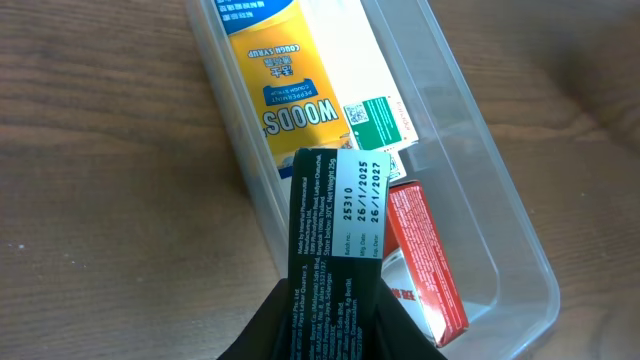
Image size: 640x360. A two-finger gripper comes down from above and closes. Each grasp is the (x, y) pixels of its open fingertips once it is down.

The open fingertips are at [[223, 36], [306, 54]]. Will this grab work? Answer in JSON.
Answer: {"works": false, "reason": "misses"}

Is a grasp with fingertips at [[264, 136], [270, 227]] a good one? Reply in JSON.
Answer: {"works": false, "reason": "finger_hits_object"}

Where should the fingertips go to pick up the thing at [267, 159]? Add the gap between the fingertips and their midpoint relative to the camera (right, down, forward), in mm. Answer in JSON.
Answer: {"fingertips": [[208, 175], [308, 150]], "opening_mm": 54, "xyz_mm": [-32, -10, 167]}

